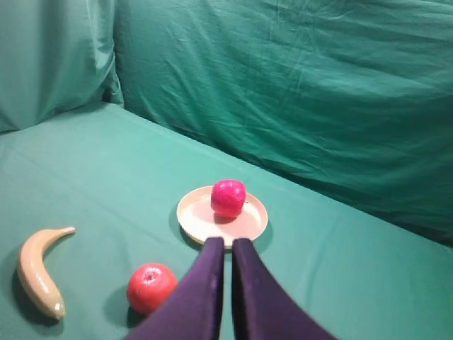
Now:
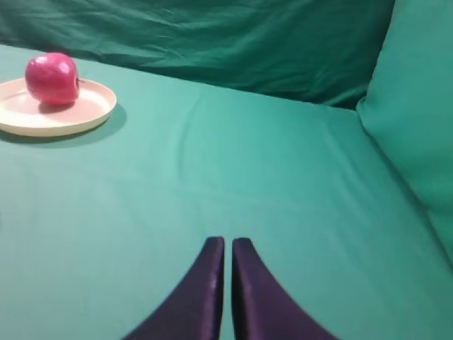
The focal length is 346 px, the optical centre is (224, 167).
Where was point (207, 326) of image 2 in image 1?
on the gripper
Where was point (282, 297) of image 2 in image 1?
on the gripper
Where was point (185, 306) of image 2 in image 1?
on the gripper
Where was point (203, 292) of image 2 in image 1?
on the gripper
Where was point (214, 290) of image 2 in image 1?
on the gripper
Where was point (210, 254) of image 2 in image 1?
on the gripper
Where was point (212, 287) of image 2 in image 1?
on the gripper
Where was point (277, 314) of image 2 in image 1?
on the gripper
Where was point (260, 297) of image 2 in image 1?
on the gripper
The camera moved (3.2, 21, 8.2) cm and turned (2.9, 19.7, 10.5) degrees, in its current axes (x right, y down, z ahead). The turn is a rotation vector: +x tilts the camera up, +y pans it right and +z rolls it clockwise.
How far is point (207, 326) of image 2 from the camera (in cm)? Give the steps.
Match in image 1: it moves with the camera, so can't triangulate
Estimated depth ≈ 7.0 cm
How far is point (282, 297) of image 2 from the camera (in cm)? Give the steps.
Match in image 1: it moves with the camera, so can't triangulate
Estimated depth ≈ 8.2 cm
